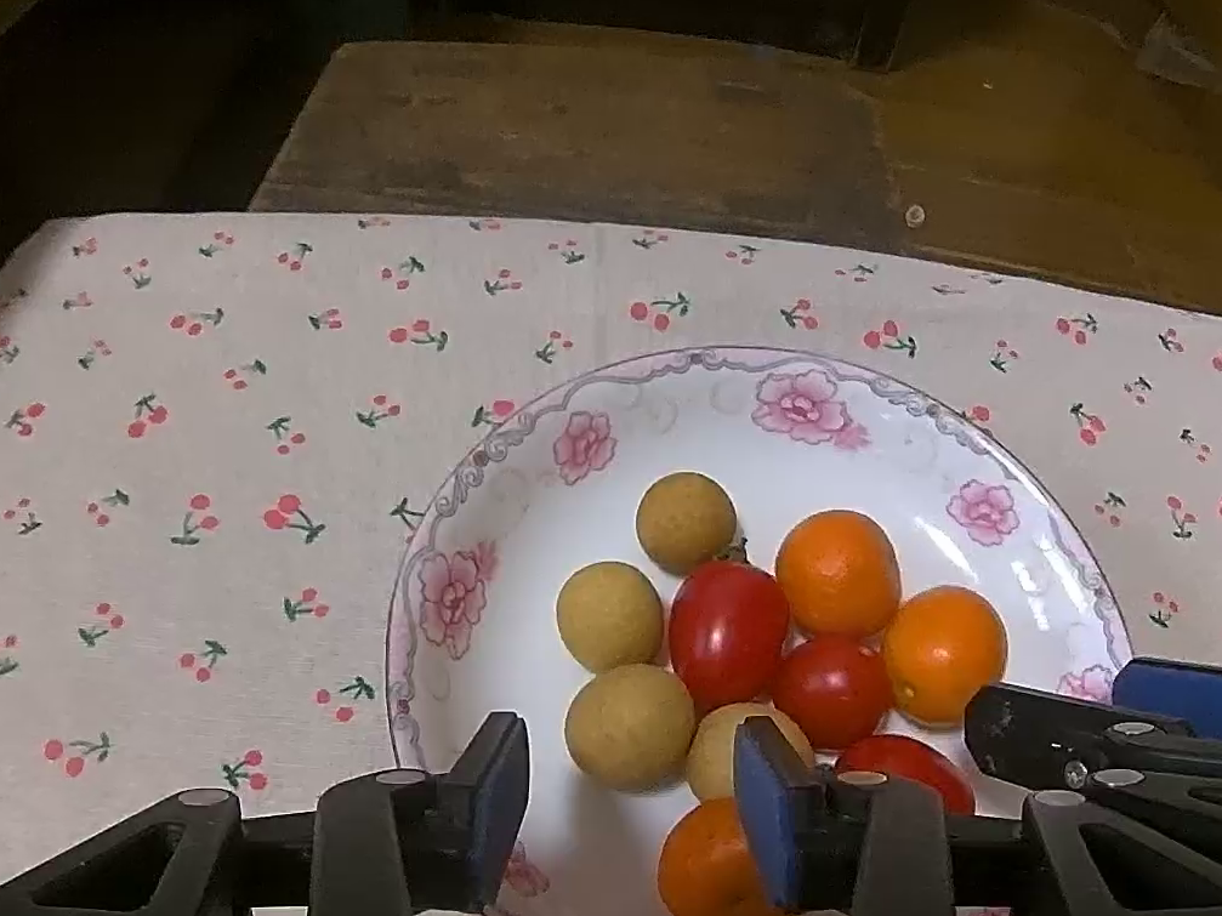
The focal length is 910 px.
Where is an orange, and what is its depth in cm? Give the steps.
Pixel: (837, 570)
Endpoints: (837, 510), (837, 633)
Size in pixels = 633 - 510 = 123 px
Actual size ≈ 3.2 cm
Depth = focal length · actual size / size in pixels = 910 · 3.2 / 123 = 23.7 cm
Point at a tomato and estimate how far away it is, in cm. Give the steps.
Pixel: (731, 609)
Endpoints: (728, 561), (728, 704)
Size in pixels = 704 - 561 = 143 px
Actual size ≈ 3.5 cm
Depth = focal length · actual size / size in pixels = 910 · 3.5 / 143 = 22.3 cm
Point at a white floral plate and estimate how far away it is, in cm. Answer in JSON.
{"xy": [797, 434], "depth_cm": 26.5}
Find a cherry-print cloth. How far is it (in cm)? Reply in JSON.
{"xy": [109, 581], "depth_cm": 23.2}
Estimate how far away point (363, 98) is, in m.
0.389
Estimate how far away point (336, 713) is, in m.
0.222
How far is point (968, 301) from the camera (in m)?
0.321
